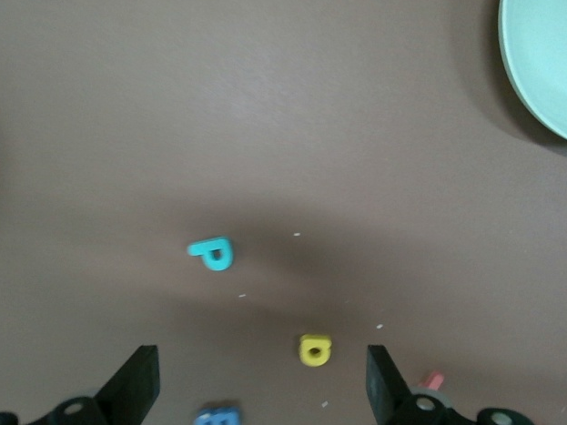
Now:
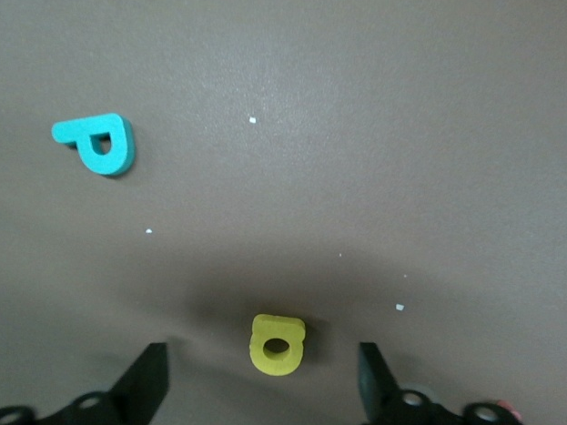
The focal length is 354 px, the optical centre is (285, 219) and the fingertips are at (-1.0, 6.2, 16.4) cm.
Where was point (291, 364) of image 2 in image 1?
[323, 360]
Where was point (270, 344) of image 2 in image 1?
[311, 350]
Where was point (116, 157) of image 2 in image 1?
[223, 262]
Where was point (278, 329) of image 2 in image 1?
[316, 343]
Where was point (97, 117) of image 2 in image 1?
[214, 241]
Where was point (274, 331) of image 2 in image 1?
[313, 344]
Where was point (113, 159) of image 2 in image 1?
[222, 263]
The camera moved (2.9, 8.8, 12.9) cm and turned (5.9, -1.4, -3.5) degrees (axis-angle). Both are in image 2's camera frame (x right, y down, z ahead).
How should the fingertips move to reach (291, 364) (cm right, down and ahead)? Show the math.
Match in image 1: (323, 360)
Lens distortion: small
Without the rotation = (323, 360) rotated by (-5.9, 1.4, 3.5) degrees = (324, 407)
Shift in y = 407 - 364 = 43 px
Pixels from centre = 407 - 219 = 188 px
Depth = (focal length * move down - pixels from centre * move ahead) / shift = (354 * 8.8 - 188 * 12.9) / 43 = (3115.2 - 2425.2) / 43 = 690 / 43 = 16.0 cm
Right of the camera = (x - centre x) * depth / focal length = (291 - 285) * 16.0 / 354 = 0.3 cm
Down from the camera = (y - centre y) * depth / focal length = (364 - 219) * 16.0 / 354 = 6.6 cm
From the fingertips = (right, down, depth) - fingertips = (0.3, 6.6, 16.0) - (-1.0, 6.2, 16.4) = (1.3, 0.4, -0.4) cm
Between the fingers? yes
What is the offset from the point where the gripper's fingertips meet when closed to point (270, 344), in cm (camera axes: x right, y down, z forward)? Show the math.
Match in image 1: (311, 350)
Lens distortion: small
Without the rotation = (311, 350) rotated by (-5.9, 1.4, 3.5) degrees = (312, 395)
Shift in y = 395 - 344 = 51 px
Pixels from centre = 395 - 219 = 176 px
Depth = (focal length * move down - pixels from centre * move ahead) / shift = (354 * 8.8 - 176 * 12.9) / 51 = (3115.2 - 2270.4) / 51 = 844.8 / 51 = 16.6 cm
Right of the camera = (x - centre x) * depth / focal length = (270 - 285) * 16.6 / 354 = -0.7 cm
Down from the camera = (y - centre y) * depth / focal length = (344 - 219) * 16.6 / 354 = 5.9 cm
From the fingertips = (right, down, depth) - fingertips = (-0.7, 5.9, 16.6) - (-1.0, 6.2, 16.4) = (0.3, -0.3, 0.2) cm
Between the fingers? yes
